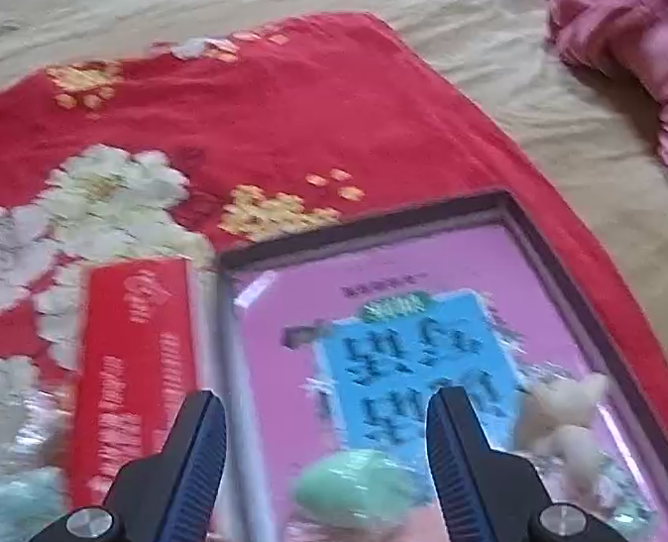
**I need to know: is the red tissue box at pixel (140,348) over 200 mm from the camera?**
Yes

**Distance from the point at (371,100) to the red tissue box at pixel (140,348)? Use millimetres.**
404 mm

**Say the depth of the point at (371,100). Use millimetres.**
618 mm

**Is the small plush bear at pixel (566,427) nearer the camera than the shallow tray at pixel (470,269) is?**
Yes

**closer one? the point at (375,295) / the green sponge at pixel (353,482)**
The green sponge at pixel (353,482)

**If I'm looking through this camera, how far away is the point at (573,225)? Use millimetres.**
441 mm

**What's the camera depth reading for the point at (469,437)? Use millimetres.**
103 mm

